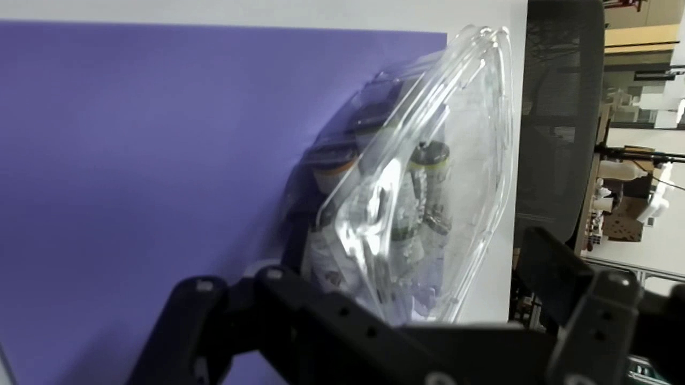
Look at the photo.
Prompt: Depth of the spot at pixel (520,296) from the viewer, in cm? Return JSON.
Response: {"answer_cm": 335.6}

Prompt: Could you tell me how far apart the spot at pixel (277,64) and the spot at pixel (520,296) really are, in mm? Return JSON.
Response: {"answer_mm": 3654}

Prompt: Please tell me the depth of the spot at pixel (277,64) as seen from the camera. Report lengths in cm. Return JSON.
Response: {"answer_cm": 17.4}

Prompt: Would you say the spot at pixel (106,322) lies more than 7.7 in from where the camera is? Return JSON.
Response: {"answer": false}

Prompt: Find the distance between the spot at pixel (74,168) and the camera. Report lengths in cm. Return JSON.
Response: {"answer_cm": 11.4}

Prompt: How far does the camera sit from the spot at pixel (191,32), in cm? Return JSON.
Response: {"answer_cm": 13.8}

